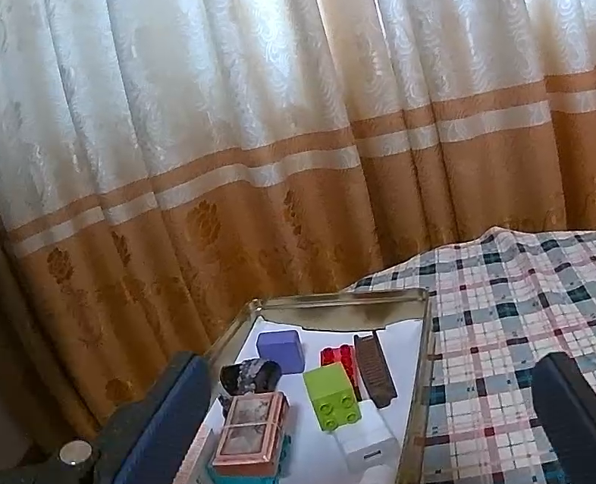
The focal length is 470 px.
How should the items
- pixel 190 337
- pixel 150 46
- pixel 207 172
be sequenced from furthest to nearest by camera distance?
pixel 190 337, pixel 207 172, pixel 150 46

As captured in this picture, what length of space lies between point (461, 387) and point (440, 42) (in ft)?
1.676

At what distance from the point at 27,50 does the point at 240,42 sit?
533 mm

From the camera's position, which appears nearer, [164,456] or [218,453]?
[164,456]

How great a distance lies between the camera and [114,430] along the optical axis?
8.5 cm

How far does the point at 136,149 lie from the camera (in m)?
0.848

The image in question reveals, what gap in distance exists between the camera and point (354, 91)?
2.355 feet

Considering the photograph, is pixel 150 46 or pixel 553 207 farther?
pixel 150 46

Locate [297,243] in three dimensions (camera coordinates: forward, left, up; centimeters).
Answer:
(80.2, 0.1, -0.3)

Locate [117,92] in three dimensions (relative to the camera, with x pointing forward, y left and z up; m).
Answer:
(0.813, 0.351, 0.277)

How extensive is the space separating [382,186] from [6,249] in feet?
2.973

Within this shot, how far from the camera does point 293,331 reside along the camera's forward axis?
433 millimetres

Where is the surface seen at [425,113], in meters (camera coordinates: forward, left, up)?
(0.688, -0.195, 0.201)

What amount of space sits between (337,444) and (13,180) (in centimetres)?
94.1

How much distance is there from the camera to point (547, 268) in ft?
1.549

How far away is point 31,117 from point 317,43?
648 millimetres

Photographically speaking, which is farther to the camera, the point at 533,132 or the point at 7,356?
the point at 7,356

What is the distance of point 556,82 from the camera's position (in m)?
0.632

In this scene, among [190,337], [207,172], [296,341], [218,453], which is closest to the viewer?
[218,453]

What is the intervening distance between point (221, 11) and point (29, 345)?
37.40 inches

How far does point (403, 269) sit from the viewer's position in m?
0.575

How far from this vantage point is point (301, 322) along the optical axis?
1.633 ft

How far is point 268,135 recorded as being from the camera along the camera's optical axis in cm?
75.5
